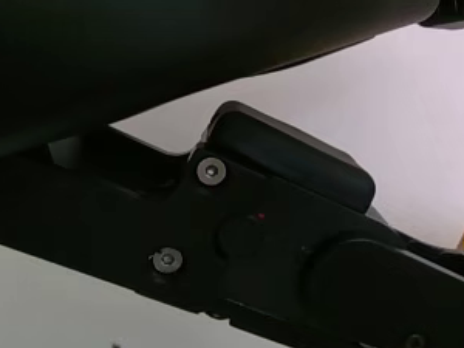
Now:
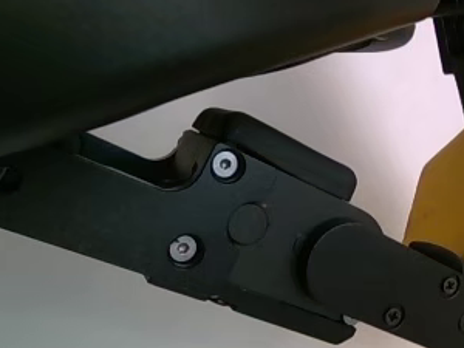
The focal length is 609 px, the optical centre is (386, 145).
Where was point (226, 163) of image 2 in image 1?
moved
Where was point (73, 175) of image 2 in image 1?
on the gripper
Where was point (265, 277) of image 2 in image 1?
on the gripper
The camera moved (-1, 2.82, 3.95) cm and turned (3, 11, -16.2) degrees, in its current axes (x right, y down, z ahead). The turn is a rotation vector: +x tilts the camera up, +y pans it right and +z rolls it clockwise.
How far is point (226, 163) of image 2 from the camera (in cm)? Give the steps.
Same point in image 1: it moved, so can't triangulate
Depth by eye ≈ 8.2 cm
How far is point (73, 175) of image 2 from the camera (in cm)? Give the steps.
Same point in image 1: it moves with the camera, so can't triangulate
Depth by eye ≈ 7.2 cm
